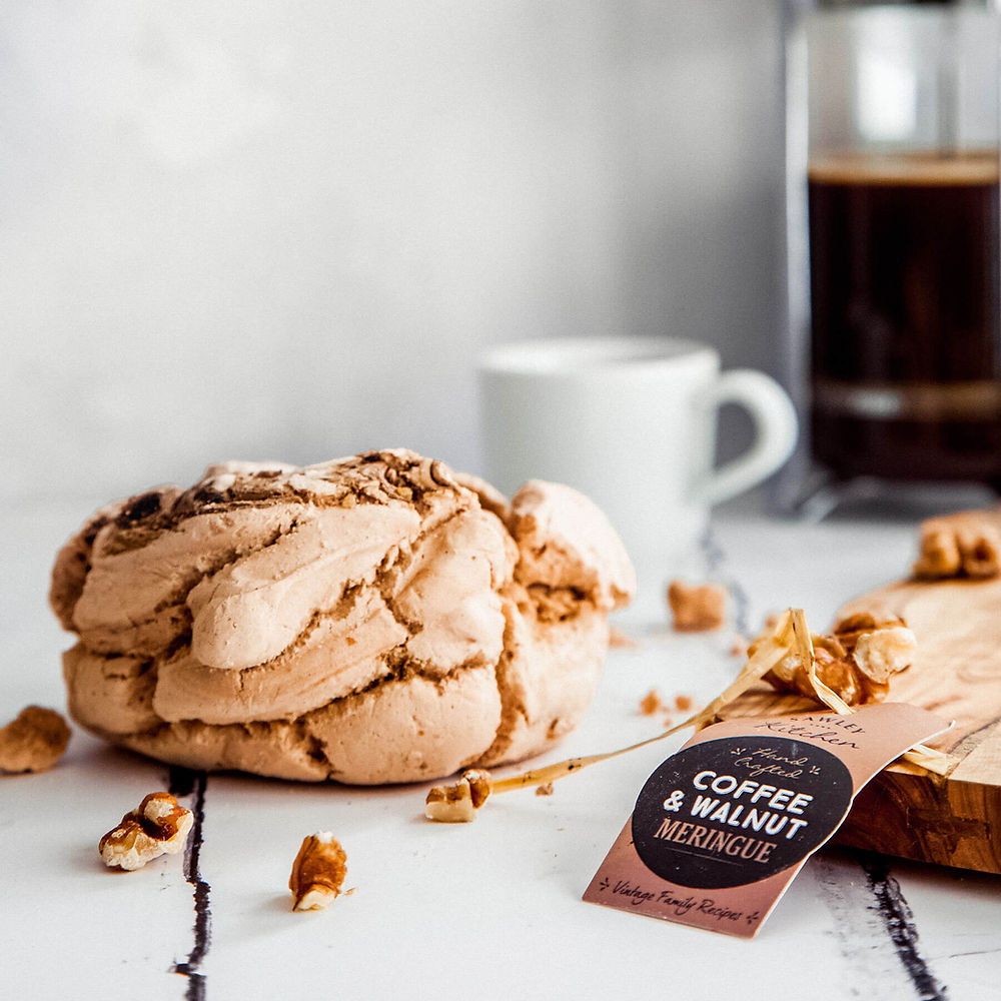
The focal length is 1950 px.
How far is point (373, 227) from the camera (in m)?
0.692
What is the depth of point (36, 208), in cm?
64.2
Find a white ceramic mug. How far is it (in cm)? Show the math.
Position in the image: (629, 436)
Opposite edges: (481, 388), (767, 475)
Apparent size = √((767 − 481)² + (475 − 388)²) = 299 px
Physical size ≈ 9.1 cm
Depth = focal length × physical size / apparent size = 1950 × 9.1 / 299 = 59.3 cm
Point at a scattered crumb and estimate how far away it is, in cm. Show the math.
Position in the image: (697, 606)
Opposite edges: (668, 601), (726, 611)
Apparent size = √((726 − 668)² + (611 − 601)²) = 59 px
Physical size ≈ 1.6 cm
Depth = focal length × physical size / apparent size = 1950 × 1.6 / 59 = 52.9 cm
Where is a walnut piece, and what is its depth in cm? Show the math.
Position in the image: (849, 661)
Opposite edges: (767, 681), (915, 643)
Apparent size = √((915 − 767)² + (681 − 643)²) = 153 px
Physical size ≈ 3.4 cm
Depth = focal length × physical size / apparent size = 1950 × 3.4 / 153 = 43.3 cm
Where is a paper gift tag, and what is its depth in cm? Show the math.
Position in the image: (749, 814)
Opposite edges: (590, 901), (914, 706)
Apparent size = √((914 − 590)² + (901 − 706)²) = 378 px
Physical size ≈ 7.5 cm
Depth = focal length × physical size / apparent size = 1950 × 7.5 / 378 = 38.7 cm
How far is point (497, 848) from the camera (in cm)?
40.6
